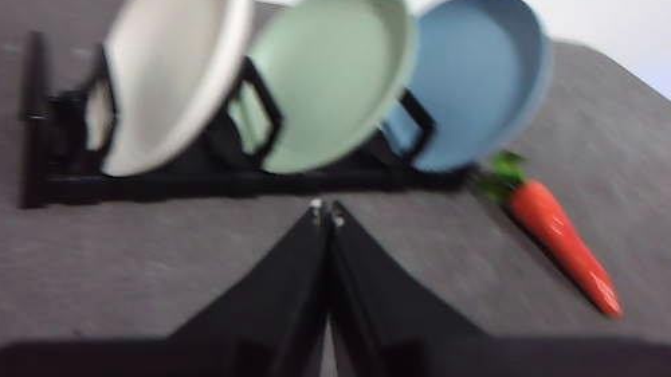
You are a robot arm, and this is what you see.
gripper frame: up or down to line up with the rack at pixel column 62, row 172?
Down

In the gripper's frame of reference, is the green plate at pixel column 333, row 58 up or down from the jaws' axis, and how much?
Down: 8.9 cm

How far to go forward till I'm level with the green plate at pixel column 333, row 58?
42.3 cm

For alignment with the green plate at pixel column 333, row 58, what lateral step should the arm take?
Right: 0.6 cm

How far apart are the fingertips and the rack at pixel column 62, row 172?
35.8 cm

